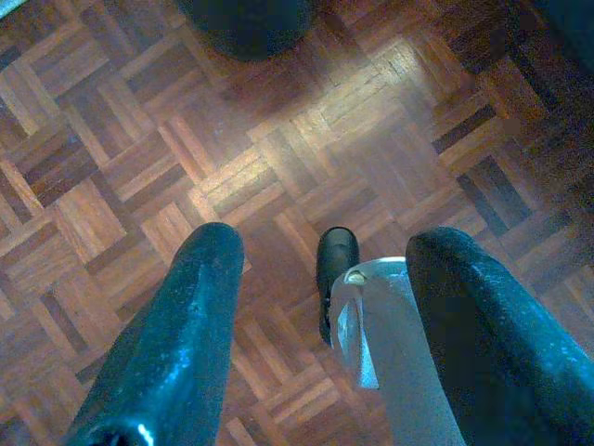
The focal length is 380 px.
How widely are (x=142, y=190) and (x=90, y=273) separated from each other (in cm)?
17.4

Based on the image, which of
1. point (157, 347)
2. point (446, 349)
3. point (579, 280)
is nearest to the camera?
point (157, 347)

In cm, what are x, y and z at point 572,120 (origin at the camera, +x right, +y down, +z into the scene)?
(47.4, -17.4, 64.3)

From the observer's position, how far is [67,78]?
67.6cm

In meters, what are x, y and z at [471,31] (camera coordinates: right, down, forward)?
(0.303, -0.333, 0.652)

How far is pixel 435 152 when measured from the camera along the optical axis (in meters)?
0.648

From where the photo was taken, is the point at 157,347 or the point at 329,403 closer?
the point at 157,347

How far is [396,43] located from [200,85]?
0.355m

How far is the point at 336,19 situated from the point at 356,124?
0.190 m

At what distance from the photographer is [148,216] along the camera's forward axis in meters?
0.668

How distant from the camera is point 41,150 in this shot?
0.677m

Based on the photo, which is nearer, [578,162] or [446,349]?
[446,349]

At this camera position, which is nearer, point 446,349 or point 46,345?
point 446,349

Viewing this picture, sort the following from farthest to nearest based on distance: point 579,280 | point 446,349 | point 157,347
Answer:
point 579,280 > point 446,349 > point 157,347

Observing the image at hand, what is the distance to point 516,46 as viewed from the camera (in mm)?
649

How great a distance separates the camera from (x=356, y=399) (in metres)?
0.651

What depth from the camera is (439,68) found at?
0.652 metres

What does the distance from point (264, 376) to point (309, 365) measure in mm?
80

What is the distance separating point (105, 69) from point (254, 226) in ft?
1.287

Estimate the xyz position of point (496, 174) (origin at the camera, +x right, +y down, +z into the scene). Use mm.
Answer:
(343, -82, 647)

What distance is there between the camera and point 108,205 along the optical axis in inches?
26.40

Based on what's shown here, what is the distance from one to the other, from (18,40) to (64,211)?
1.046 ft

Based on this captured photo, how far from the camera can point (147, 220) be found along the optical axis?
2.191 ft
